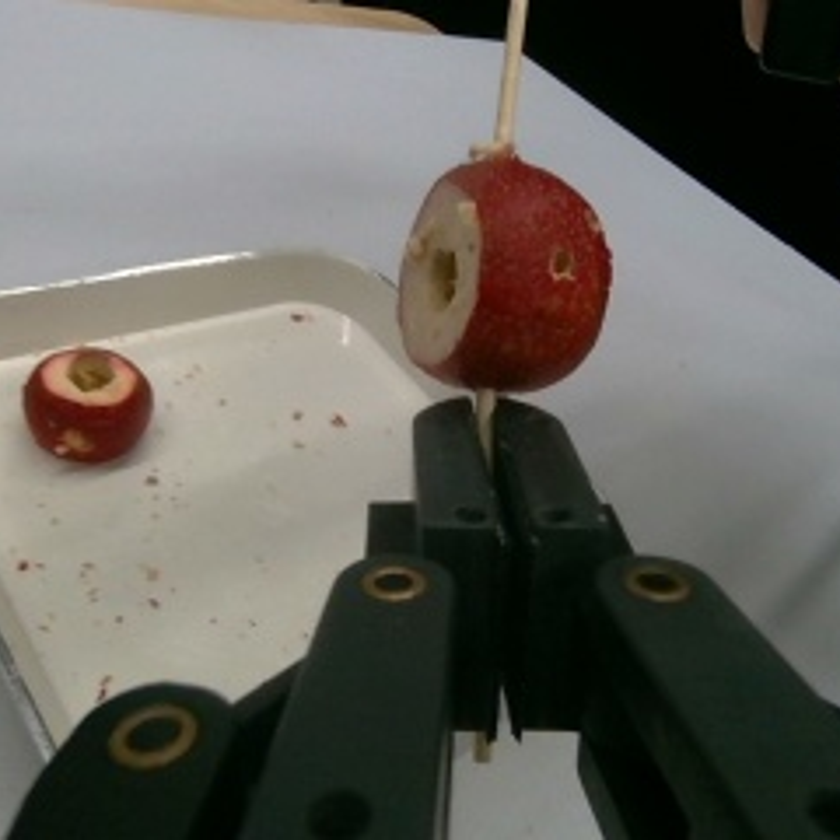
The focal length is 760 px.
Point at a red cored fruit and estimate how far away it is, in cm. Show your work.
Location: (85, 393)
Edges: (89, 348), (89, 460)
Size in pixels = 460 - 348 = 112 px
Real size ≈ 2.9 cm
Depth = focal length × real size / size in pixels = 760 × 2.9 / 112 = 19.7 cm
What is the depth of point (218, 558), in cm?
17.9
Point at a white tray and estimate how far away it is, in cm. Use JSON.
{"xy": [152, 561], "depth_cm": 17.3}
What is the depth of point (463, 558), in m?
0.080
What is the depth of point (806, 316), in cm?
40.1
